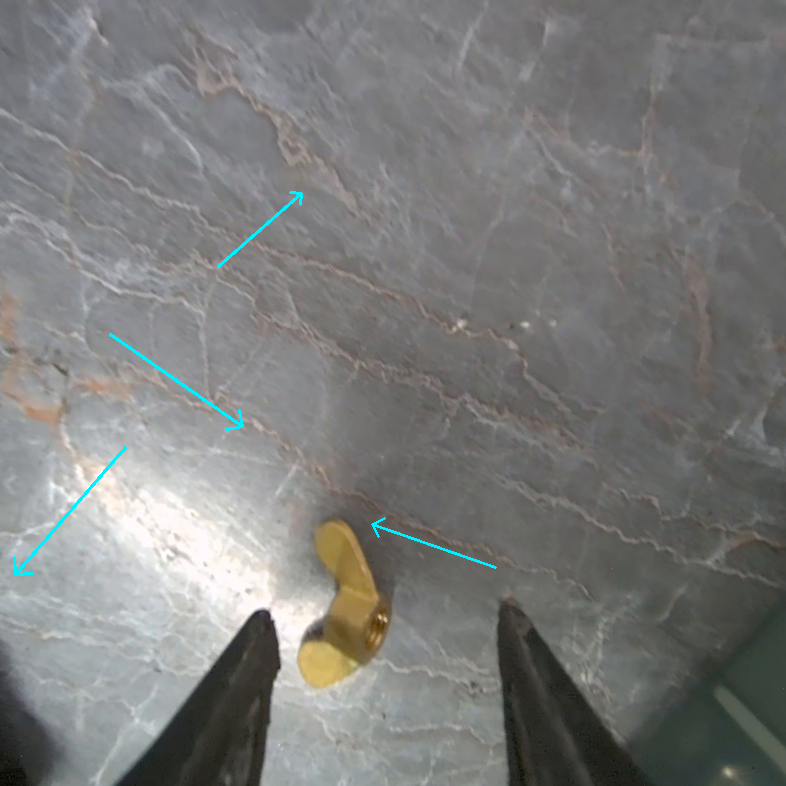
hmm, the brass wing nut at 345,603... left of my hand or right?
Left
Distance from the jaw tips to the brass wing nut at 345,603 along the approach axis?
12 millimeters
